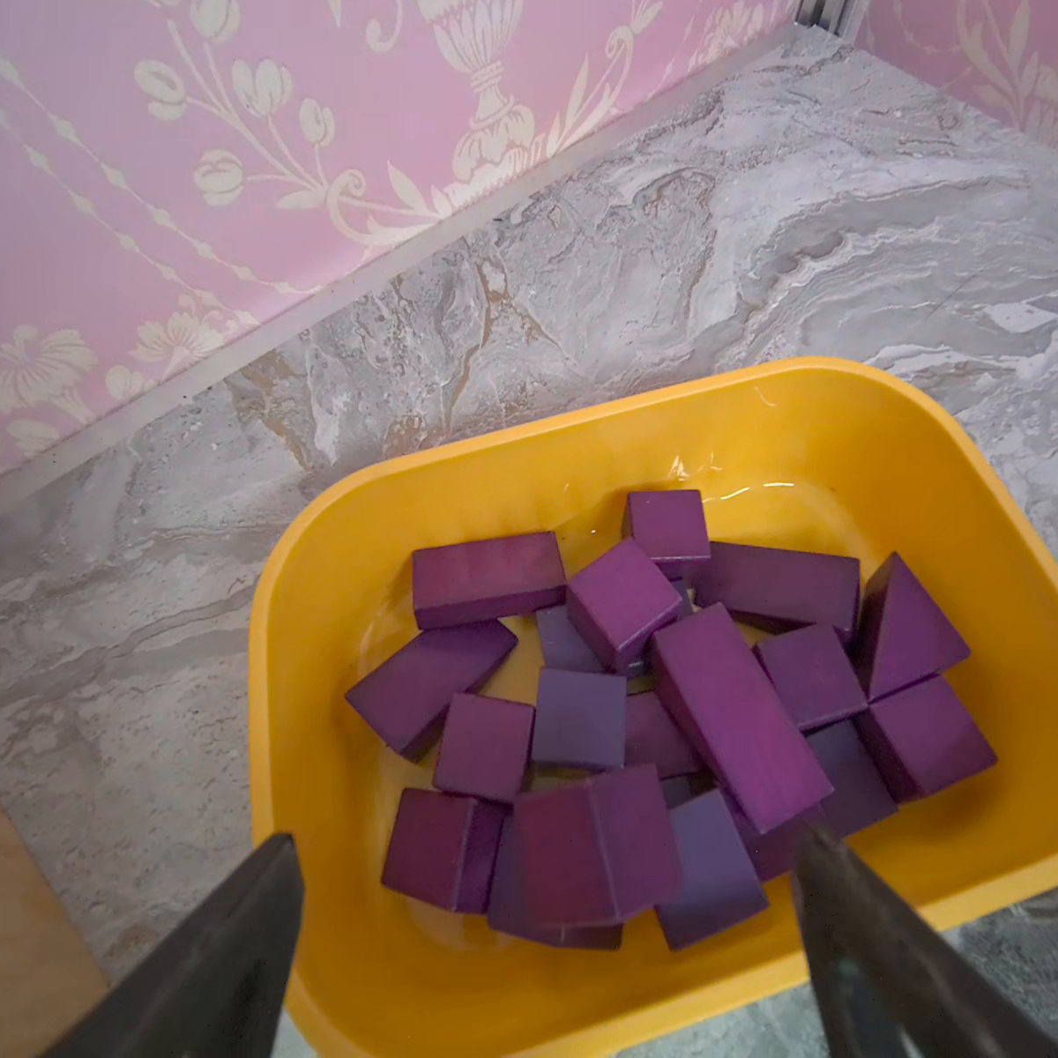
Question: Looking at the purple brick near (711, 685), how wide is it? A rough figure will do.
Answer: 32 mm

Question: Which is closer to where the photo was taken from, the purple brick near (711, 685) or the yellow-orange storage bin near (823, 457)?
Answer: the purple brick

